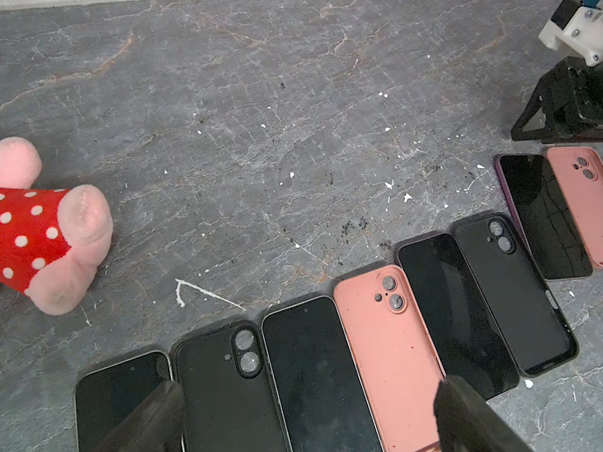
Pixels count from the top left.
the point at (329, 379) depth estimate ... 294 millimetres
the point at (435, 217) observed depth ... 371 millimetres
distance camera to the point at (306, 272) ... 332 millimetres
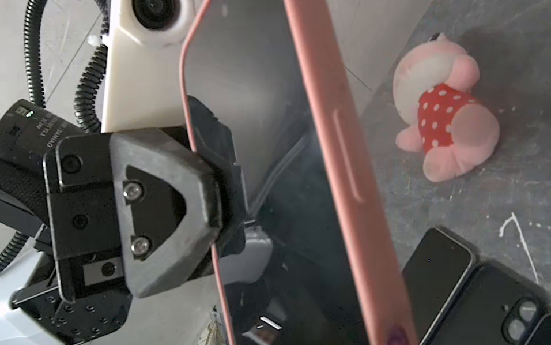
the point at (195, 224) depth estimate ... 120 millimetres
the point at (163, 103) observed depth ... 181 millimetres
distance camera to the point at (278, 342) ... 99 millimetres
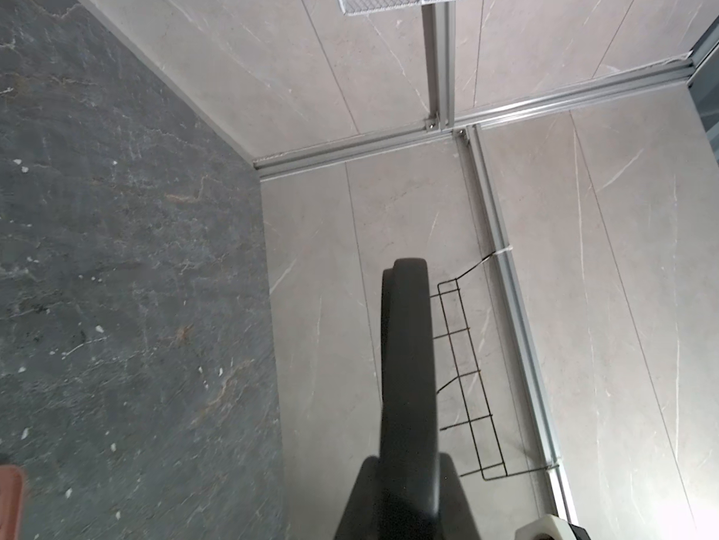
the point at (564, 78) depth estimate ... 744 millimetres
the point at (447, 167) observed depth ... 831 millimetres
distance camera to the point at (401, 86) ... 715 millimetres
